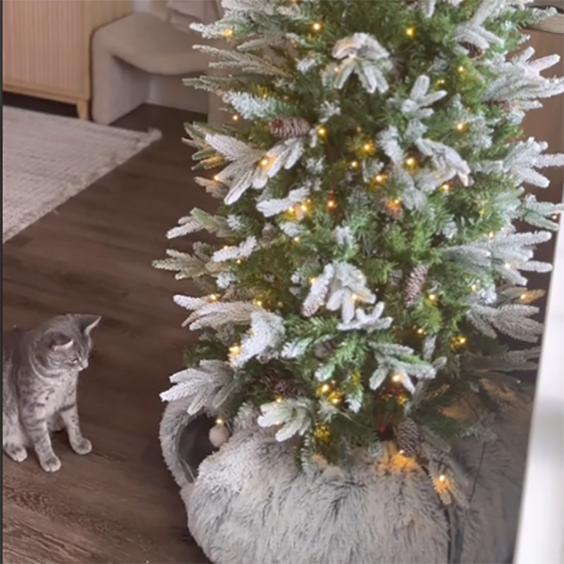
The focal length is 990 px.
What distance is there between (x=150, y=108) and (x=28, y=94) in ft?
1.58

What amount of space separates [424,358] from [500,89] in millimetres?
459

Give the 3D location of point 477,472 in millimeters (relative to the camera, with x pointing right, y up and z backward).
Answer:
(340, -331, -1727)

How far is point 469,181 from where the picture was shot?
156 cm

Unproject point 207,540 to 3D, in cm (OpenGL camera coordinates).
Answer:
(-13, -46, -177)

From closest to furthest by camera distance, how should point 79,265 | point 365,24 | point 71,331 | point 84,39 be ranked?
point 365,24 < point 71,331 < point 79,265 < point 84,39

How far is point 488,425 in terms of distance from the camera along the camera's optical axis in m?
1.77

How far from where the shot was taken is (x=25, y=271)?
2.75 meters

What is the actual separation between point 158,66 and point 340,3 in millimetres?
2156

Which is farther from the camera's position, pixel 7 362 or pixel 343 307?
pixel 7 362

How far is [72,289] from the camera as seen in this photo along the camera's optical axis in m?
2.68

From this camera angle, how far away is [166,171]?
3395 mm

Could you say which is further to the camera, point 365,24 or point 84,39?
point 84,39

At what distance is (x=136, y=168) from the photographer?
341 centimetres

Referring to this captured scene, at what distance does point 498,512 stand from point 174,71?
7.66 feet

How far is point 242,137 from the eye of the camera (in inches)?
65.9

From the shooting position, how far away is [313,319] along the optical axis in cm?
164

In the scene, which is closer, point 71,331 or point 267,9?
point 267,9

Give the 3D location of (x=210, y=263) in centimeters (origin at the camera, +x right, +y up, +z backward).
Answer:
(-13, 3, -178)

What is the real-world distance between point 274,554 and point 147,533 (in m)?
0.31

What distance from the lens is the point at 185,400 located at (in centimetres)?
202

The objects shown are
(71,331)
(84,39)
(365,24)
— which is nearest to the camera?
(365,24)

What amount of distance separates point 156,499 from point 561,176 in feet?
4.42
